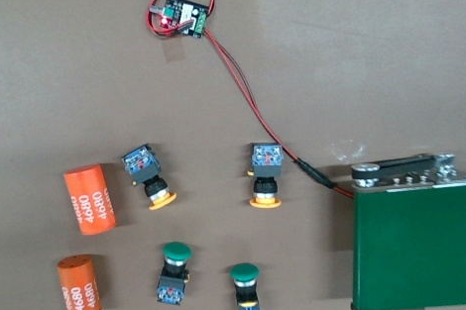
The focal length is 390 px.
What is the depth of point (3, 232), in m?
0.532
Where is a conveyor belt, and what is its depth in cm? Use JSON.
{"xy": [422, 241], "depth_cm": 43.2}
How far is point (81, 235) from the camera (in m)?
0.529
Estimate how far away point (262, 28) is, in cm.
44.4
